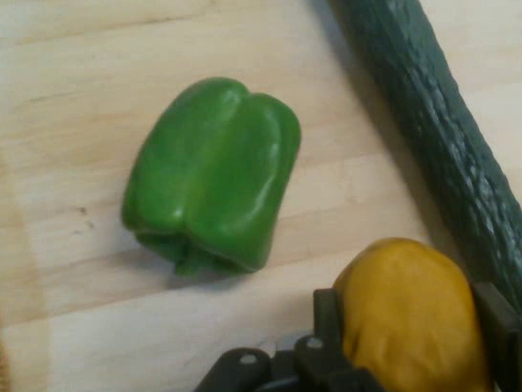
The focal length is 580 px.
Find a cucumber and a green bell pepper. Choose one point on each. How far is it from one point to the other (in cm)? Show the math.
Cucumber: pixel (442, 135), depth ≈ 27.7 cm
Green bell pepper: pixel (214, 174), depth ≈ 23.8 cm
Offset across the image ≈ 10.5 cm
Depth offset = 27.7 - 23.8 = 3.9 cm
Total distance = √(offset across the image² + depth offset²) = √(10.5² + 3.9²) = 11.2 cm
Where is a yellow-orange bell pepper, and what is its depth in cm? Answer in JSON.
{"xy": [413, 317], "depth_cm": 16.6}
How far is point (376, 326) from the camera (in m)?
0.165
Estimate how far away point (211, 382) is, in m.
0.125
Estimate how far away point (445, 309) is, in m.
0.168
